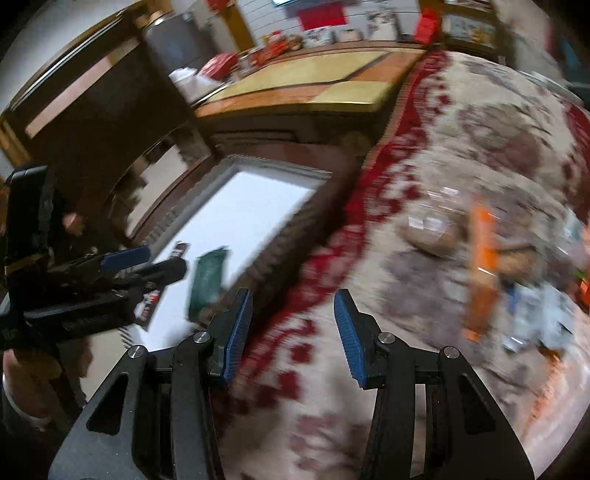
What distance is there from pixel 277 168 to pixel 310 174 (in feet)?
0.210

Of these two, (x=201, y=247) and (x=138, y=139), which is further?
(x=138, y=139)

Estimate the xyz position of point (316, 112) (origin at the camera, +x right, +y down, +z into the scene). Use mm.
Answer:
(60, -330, 511)

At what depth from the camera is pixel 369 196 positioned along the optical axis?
0.286 m

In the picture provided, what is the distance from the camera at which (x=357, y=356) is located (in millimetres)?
71

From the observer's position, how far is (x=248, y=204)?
338 millimetres

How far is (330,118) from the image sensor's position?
0.516m

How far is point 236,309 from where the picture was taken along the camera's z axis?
9.7 centimetres

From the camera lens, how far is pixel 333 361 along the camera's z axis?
0.608 feet

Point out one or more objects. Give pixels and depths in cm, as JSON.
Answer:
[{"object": "patterned blanket", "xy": [461, 155], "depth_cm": 28.3}, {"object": "orange packet", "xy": [483, 273], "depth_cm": 11.6}, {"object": "tray", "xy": [251, 211], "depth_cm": 32.7}]

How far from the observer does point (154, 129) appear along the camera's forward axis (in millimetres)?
396

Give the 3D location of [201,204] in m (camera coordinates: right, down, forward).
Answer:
(-0.164, -0.067, 0.383)

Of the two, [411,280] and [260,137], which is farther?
[260,137]

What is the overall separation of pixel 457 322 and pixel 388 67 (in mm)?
787

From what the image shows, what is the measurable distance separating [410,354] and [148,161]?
8.935ft

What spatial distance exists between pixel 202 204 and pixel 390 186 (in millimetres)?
312

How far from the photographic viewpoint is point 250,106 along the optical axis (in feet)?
2.038
